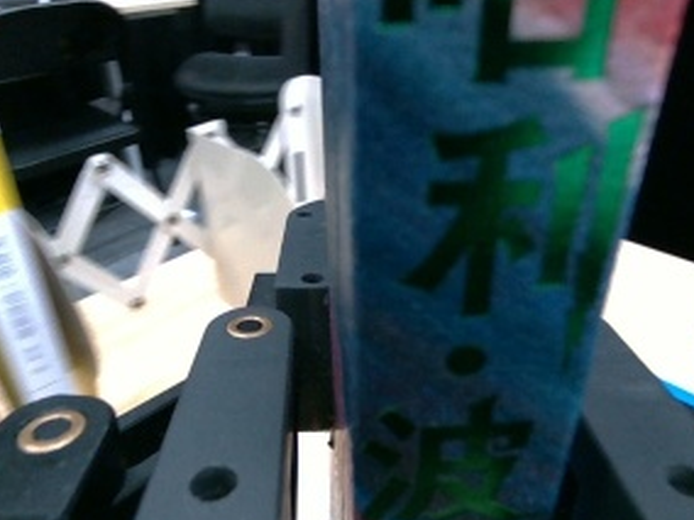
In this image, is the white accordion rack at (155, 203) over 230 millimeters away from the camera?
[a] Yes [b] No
[a]
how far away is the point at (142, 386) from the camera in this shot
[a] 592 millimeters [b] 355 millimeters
[b]
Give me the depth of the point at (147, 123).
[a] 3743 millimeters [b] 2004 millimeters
[b]
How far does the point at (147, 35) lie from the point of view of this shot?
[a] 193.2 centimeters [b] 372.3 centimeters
[a]
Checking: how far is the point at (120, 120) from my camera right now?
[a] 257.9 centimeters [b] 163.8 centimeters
[b]
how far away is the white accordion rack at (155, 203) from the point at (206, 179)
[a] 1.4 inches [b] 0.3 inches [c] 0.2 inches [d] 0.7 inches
[a]
